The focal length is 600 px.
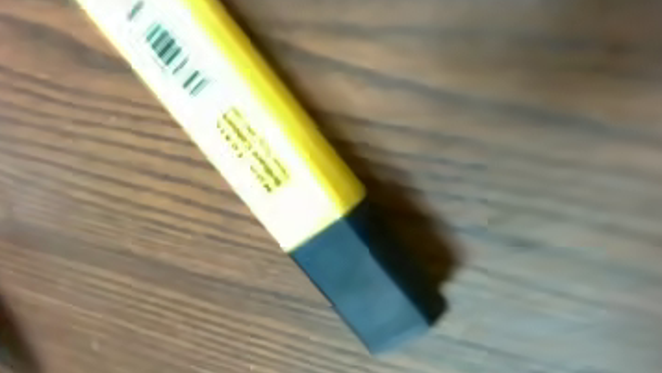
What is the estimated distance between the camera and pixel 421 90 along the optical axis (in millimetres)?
129

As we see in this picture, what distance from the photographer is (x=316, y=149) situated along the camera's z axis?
132 millimetres

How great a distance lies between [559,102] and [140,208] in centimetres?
11.8

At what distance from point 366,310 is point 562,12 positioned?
0.076 meters

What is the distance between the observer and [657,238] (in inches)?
4.82

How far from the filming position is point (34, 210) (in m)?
0.195

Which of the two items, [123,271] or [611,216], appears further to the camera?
[123,271]

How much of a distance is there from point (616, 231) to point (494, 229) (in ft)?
0.086

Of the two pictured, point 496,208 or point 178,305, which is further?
point 178,305

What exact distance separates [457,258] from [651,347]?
49 millimetres

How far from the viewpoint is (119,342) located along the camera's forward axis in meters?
0.209

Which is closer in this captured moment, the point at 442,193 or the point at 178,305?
the point at 442,193

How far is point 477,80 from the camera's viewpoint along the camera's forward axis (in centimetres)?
12.4

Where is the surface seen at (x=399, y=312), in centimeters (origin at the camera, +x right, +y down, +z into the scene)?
(1.6, 2.9, 13.7)

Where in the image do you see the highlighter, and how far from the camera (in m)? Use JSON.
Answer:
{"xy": [221, 112], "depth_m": 0.135}

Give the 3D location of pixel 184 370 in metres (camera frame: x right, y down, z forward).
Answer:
(-0.049, 0.062, 0.202)

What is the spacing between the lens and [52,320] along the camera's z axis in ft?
0.713

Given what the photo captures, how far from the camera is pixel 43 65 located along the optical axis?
0.548ft
